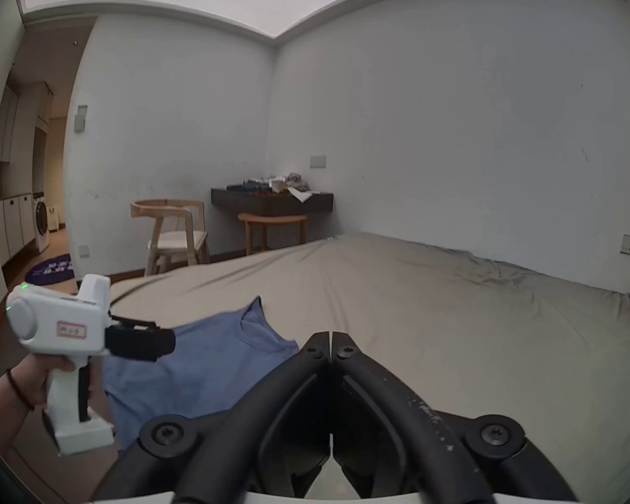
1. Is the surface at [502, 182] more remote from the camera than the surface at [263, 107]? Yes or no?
no
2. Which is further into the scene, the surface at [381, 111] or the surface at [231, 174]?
the surface at [231, 174]
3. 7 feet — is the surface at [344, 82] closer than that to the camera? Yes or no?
yes
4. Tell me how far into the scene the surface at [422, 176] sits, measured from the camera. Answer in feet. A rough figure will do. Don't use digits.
four feet
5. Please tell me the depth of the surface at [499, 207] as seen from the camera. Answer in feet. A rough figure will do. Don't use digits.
three feet
